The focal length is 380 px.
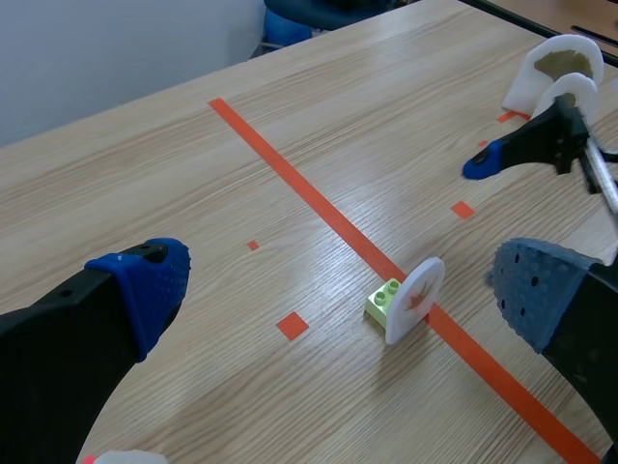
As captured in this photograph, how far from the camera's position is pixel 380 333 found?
30.8 cm

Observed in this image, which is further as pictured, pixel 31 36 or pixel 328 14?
pixel 328 14

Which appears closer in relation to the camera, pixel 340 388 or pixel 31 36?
pixel 340 388

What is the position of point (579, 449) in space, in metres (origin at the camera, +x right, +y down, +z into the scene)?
(0.186, 0.146, 0.262)

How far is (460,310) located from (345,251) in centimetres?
11.2

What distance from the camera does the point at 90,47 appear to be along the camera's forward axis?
962mm

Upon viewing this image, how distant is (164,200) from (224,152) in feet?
0.30

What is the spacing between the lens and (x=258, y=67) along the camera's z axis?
1.803ft

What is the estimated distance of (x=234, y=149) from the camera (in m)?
0.44

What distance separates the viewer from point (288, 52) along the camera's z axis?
1.887 feet

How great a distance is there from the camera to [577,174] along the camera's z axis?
430mm

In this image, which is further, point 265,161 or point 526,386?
point 265,161

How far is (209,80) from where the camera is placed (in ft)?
1.73

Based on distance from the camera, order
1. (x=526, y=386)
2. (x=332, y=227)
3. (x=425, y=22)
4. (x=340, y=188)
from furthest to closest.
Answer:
(x=425, y=22)
(x=340, y=188)
(x=332, y=227)
(x=526, y=386)

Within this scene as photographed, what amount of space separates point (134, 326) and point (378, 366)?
0.23m

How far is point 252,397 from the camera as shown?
0.28 meters

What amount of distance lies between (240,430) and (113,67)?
3.629 ft

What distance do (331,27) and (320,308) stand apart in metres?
1.30

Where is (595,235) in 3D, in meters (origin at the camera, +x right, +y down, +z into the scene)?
(0.284, -0.004, 0.378)

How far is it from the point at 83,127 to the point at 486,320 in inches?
19.44

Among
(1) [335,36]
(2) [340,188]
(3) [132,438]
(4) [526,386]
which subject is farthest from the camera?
(1) [335,36]

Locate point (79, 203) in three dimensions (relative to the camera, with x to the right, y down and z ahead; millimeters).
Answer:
(-239, -37, 386)

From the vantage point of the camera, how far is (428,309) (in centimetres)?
30.9
